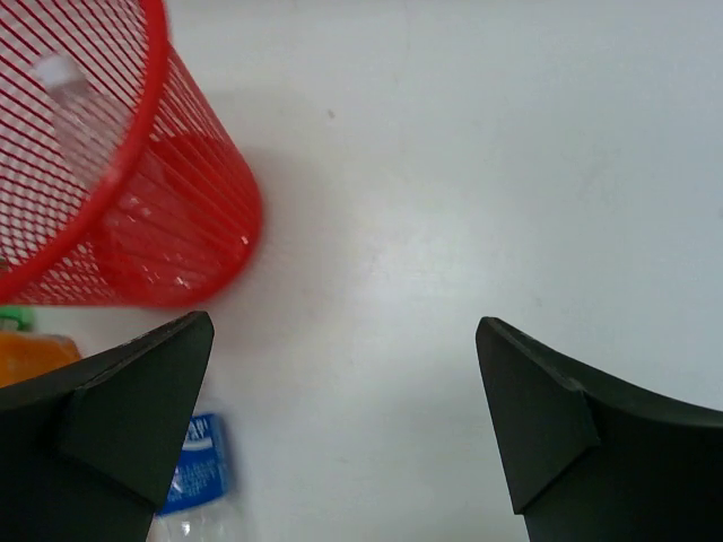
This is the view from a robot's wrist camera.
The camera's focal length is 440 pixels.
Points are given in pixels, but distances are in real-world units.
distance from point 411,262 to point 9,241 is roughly 343 millimeters
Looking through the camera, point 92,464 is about 84 millimeters away.
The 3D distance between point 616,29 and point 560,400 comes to 460 millimeters.
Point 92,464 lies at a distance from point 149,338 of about 38 millimeters.
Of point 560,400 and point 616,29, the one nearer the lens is point 560,400.
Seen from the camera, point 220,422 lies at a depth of 401 millimeters.
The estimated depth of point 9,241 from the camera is 368 millimeters.
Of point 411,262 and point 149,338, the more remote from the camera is point 411,262.
